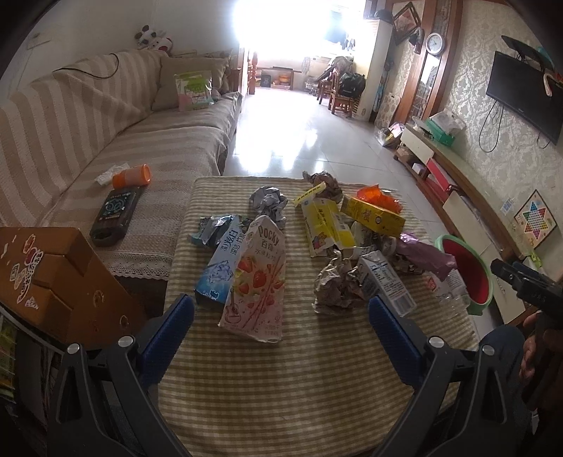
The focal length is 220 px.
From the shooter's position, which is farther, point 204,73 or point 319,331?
point 204,73

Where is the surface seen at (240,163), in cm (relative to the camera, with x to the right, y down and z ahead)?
(-27.7, -48.6, 136.9)

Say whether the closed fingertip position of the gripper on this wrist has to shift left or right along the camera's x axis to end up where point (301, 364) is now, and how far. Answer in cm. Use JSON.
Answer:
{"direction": "right", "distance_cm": 2.4}

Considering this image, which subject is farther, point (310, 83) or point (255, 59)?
point (310, 83)

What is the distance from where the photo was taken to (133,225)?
0.410m

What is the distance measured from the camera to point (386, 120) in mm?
2338

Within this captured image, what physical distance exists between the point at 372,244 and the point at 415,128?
176.7cm

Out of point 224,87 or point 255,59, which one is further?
point 255,59

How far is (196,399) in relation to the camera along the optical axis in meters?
0.185

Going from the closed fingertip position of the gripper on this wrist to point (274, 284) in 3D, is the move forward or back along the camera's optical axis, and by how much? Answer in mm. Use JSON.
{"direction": "forward", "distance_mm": 138}

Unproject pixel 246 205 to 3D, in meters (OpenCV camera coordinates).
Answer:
(-0.070, -0.061, 0.416)

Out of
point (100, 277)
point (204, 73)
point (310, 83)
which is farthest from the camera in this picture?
point (310, 83)

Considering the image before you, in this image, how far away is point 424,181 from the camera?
4.754 ft

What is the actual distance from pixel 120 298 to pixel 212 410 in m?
0.189

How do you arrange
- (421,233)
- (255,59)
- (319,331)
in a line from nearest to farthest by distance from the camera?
(319,331), (421,233), (255,59)

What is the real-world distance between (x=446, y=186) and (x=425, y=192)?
288 millimetres

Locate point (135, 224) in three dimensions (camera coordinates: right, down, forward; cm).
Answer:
(-33.6, -2.9, 41.4)

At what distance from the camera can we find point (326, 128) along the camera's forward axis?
210.8 cm

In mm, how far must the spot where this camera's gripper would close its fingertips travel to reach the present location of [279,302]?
141

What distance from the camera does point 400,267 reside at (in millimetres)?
335

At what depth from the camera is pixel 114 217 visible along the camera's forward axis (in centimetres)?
38.6

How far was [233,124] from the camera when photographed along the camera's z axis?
1.155 meters

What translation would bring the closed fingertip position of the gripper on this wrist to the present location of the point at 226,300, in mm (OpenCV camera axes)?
(-66, 41, 113)

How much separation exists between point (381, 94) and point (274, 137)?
78.99 inches

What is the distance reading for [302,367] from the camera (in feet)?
0.762

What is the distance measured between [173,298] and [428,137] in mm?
2017

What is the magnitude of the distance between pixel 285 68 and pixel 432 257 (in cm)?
461.3
